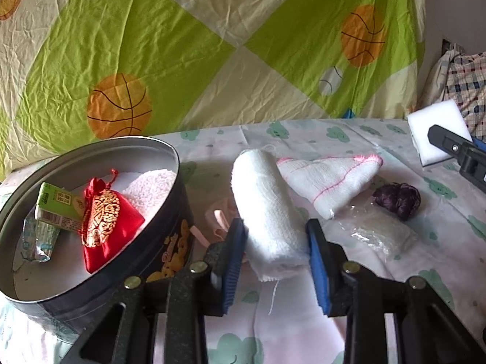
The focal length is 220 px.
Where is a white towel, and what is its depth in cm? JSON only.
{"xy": [278, 251], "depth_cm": 9.4}
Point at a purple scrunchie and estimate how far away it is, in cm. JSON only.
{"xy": [401, 198], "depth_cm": 22.0}
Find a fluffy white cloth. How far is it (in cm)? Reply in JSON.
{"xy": [329, 182], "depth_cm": 24.6}
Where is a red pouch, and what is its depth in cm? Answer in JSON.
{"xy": [112, 221], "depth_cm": 16.0}
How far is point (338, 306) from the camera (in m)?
0.065
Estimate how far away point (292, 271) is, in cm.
10.4
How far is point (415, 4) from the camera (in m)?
0.387
